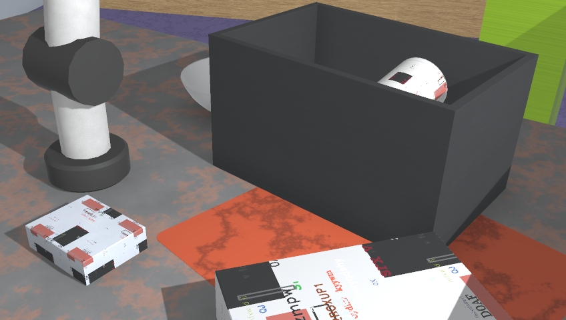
(1) Report the depth value at the box at x=87, y=239. (in m)
Solution: 0.569
(2) Which object lies further away from the lens, point x=451, y=35 or point x=485, y=15?
Solution: point x=485, y=15
(3) Is point x=254, y=245 less than 0.3 m out from the lens?
Solution: Nope.
(4) Ranking point x=71, y=175 and point x=478, y=273 by distance from the camera, which comes out farther?
Solution: point x=71, y=175
(5) At what distance from the camera does point x=306, y=39 appear? (in m)
Solution: 0.799
